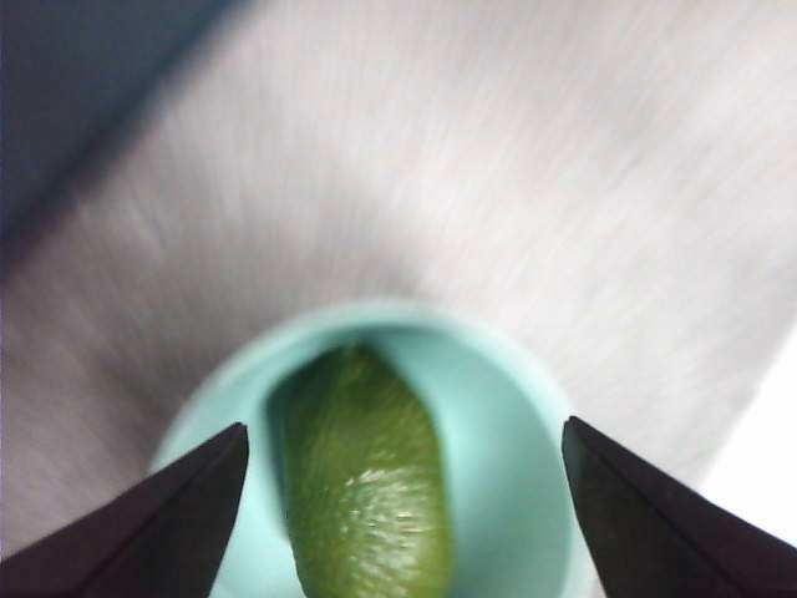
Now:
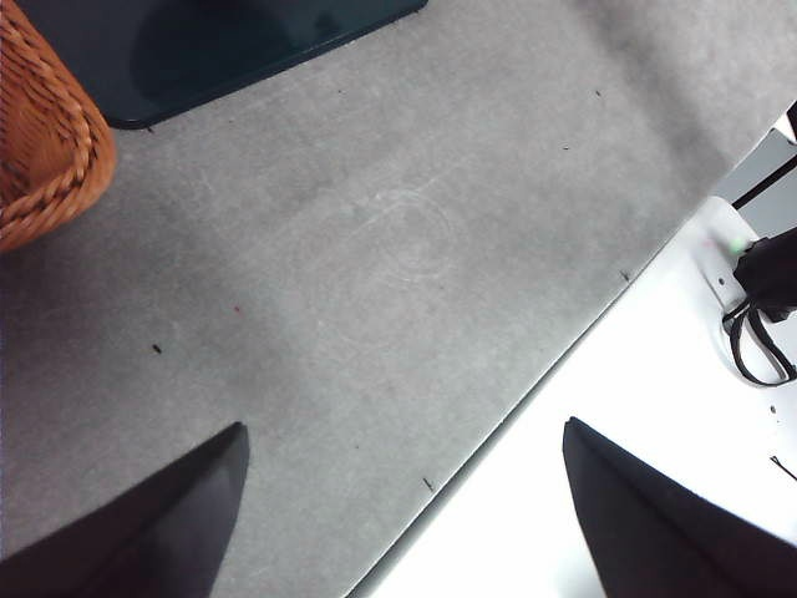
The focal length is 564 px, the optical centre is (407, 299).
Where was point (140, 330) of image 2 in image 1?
out of view
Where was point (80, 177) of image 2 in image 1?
out of view
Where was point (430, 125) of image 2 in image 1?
[350, 235]
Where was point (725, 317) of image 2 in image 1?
out of view
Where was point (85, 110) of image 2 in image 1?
out of view
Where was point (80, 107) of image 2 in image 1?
out of view
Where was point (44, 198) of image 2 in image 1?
out of view
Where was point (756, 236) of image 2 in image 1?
out of view
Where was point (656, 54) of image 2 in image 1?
out of view
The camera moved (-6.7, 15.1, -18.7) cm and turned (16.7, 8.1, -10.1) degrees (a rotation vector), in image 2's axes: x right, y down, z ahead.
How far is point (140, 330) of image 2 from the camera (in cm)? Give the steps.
Match in image 1: out of view, so can't triangulate
Depth by eye ≈ 27.8 cm
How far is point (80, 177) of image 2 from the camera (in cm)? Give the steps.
Match in image 1: out of view, so can't triangulate
Depth by eye ≈ 22.8 cm
